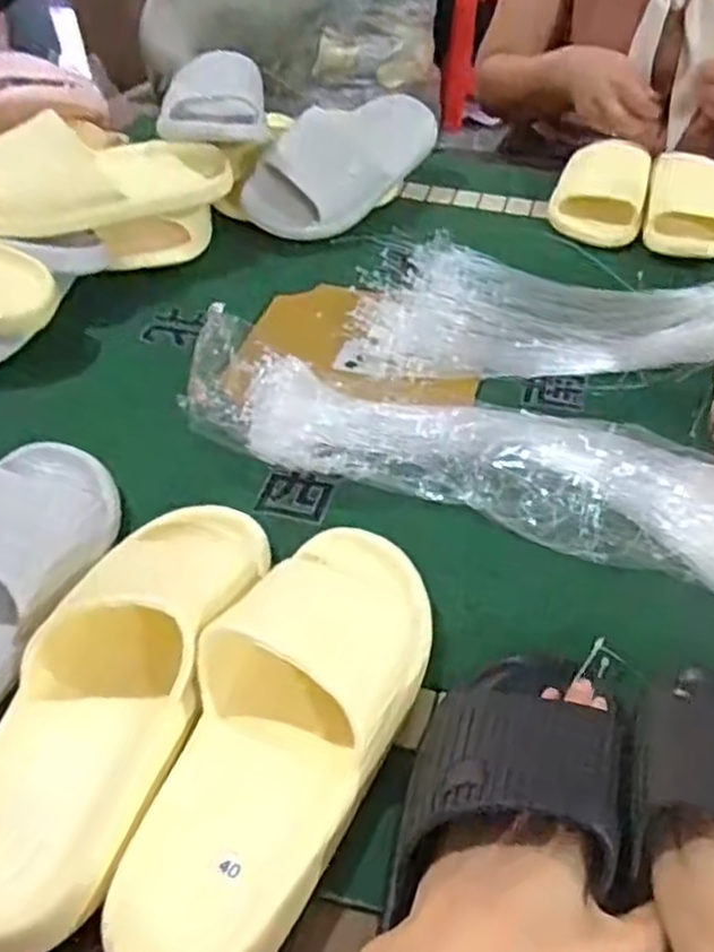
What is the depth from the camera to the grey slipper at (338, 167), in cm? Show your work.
Edge pixels: (259, 228), (410, 97)
Physical size parallel to the image plane ≈ 21.7 cm
Size in the image = √((410 − 259)² + (228 − 97)²) = 200 px
Focal length ≈ 810 px
Distance from the camera = focal length × physical size / size in the image = 810 × 21.7 / 200 = 87.9 cm
